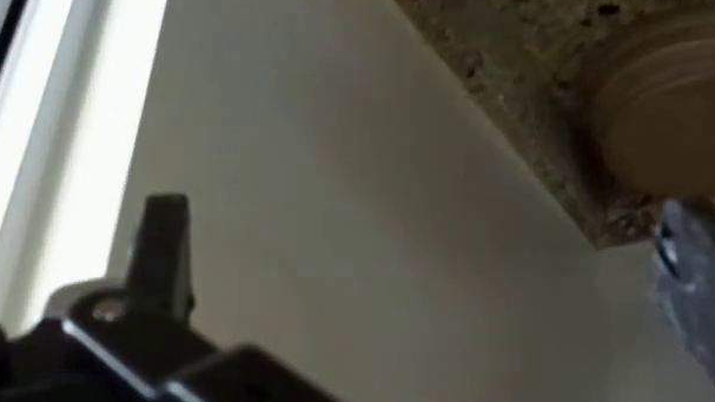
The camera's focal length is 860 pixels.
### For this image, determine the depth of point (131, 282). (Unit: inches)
About 4.9 inches.

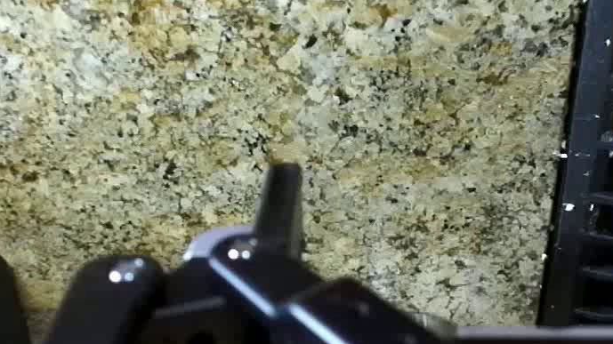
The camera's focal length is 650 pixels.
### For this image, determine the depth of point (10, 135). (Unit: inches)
About 22.8 inches.

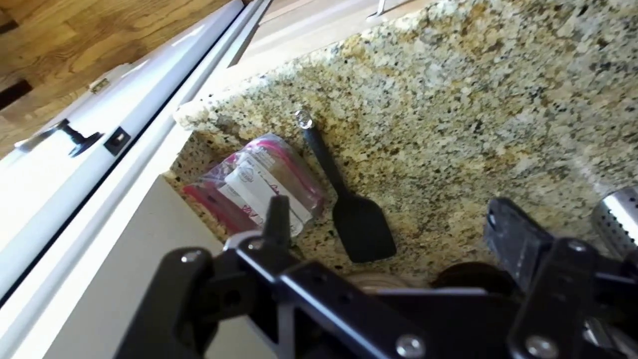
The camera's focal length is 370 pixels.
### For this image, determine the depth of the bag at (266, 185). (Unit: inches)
About 21.6 inches.

